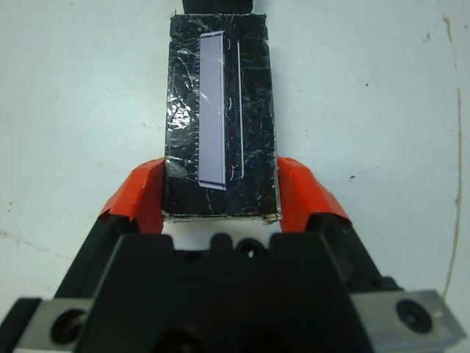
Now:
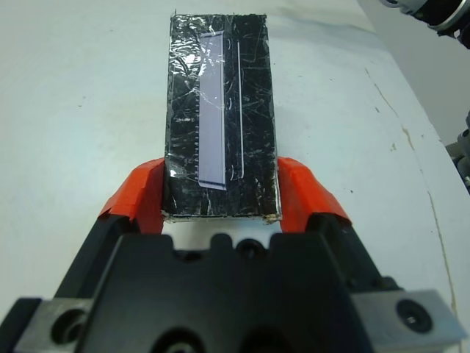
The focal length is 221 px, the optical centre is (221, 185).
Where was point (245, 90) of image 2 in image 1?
moved
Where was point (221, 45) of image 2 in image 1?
moved
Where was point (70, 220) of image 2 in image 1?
[58, 112]
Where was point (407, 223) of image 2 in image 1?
[423, 123]
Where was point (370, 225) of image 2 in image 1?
[376, 123]
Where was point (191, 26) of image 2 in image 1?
moved
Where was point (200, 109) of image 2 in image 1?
moved
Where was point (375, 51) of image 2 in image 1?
out of view
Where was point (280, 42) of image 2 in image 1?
out of view
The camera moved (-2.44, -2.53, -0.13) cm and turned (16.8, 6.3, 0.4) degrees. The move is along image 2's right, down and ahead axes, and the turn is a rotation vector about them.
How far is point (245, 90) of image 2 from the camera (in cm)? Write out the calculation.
Same point in image 1: it moved, so can't triangulate
Depth ≈ 12.2 cm
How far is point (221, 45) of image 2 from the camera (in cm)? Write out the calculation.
Same point in image 1: it moved, so can't triangulate
Depth ≈ 13.0 cm
